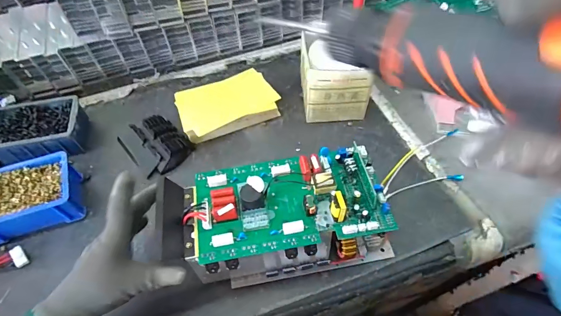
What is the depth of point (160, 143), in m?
0.54
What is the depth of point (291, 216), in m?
0.35
